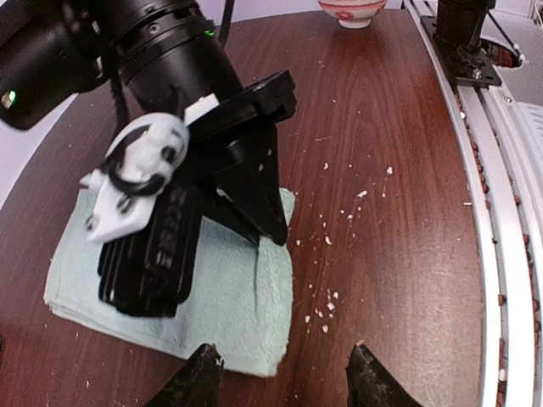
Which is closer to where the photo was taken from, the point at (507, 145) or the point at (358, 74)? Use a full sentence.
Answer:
When the point at (507, 145) and the point at (358, 74) are compared by distance to the camera, the closer is the point at (507, 145).
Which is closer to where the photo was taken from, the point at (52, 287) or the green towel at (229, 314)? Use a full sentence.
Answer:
When the point at (52, 287) and the green towel at (229, 314) are compared by distance to the camera, the closer is the green towel at (229, 314).
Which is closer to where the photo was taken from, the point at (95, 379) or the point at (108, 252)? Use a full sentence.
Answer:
When the point at (95, 379) and the point at (108, 252) are compared by distance to the camera, the closer is the point at (108, 252).
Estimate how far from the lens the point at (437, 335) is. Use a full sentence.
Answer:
In camera coordinates, the point at (437, 335) has a depth of 0.148 metres.
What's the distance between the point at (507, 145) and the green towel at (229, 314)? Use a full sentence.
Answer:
The real-world distance between the point at (507, 145) and the green towel at (229, 314) is approximately 0.281 metres.
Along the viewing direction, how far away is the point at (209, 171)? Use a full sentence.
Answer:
The depth of the point at (209, 171) is 0.135 metres.
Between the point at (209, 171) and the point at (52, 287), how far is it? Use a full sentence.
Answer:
A straight line from the point at (52, 287) to the point at (209, 171) would be 0.247 metres long.
